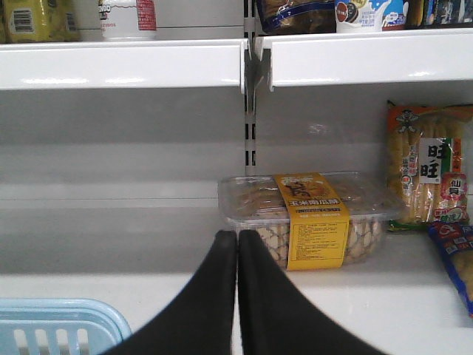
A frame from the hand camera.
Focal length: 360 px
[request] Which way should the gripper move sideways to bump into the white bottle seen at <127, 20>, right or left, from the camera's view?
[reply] left
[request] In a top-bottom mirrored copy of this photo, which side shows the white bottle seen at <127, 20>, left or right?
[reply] left
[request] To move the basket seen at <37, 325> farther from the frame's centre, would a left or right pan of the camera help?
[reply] right
